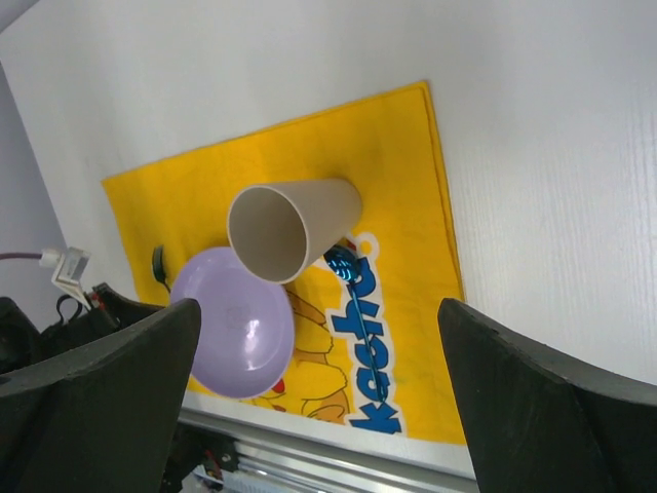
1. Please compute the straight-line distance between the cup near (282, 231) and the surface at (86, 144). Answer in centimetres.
That's roughly 44.6 centimetres.
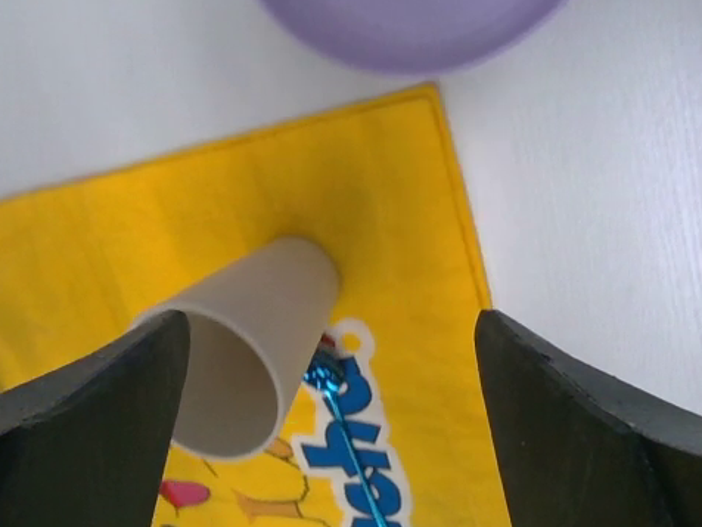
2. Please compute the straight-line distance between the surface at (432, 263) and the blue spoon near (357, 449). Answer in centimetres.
That's roughly 16.1 centimetres.
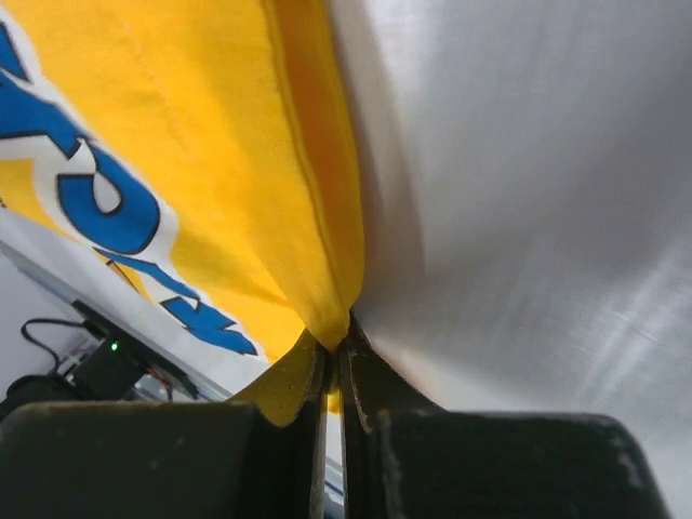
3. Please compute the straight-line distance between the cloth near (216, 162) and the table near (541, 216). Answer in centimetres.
That's roughly 8.0 centimetres.
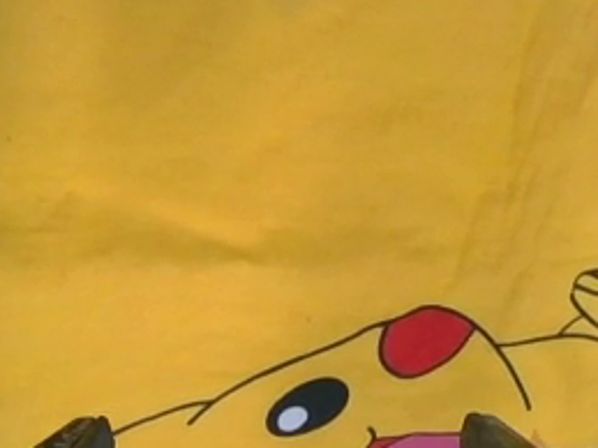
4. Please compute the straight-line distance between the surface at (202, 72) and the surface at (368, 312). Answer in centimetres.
That's roughly 10.1 centimetres.
